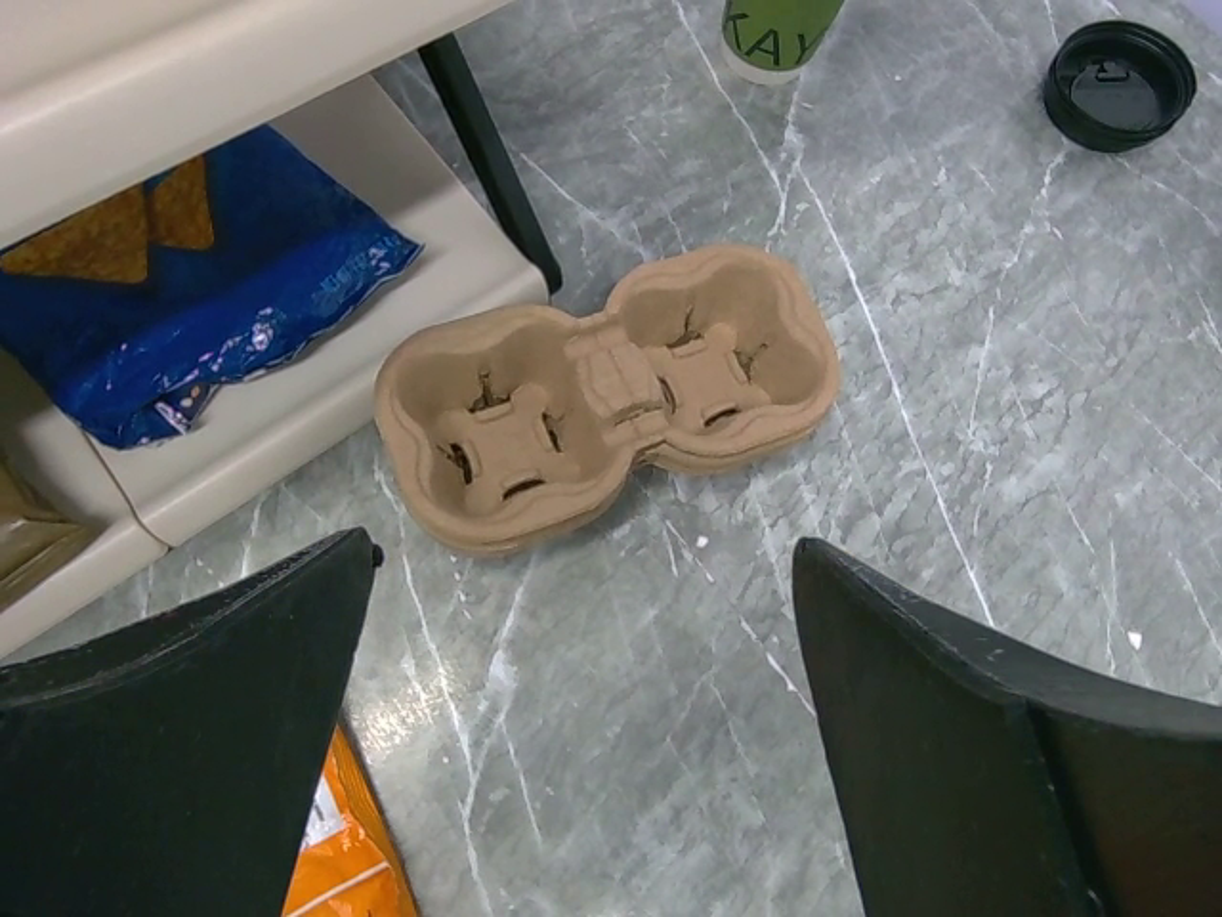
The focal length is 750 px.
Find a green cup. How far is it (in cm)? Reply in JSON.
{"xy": [774, 37], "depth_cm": 46.6}
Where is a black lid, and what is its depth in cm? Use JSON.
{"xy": [1121, 81], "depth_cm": 51.8}
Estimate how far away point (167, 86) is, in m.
0.18
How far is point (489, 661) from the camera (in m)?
0.36
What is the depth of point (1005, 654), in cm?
8.8
